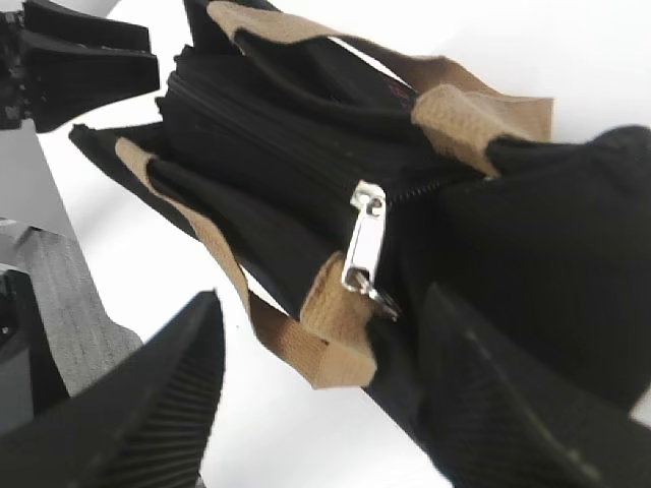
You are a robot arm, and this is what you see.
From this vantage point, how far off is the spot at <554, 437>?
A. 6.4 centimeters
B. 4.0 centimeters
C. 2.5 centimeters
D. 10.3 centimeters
A
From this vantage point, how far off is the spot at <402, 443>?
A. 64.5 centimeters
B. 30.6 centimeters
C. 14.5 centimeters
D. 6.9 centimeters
B
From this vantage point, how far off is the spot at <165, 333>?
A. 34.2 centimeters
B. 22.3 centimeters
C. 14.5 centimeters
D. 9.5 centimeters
D
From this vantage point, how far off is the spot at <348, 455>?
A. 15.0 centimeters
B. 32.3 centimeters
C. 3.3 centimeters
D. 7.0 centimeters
B
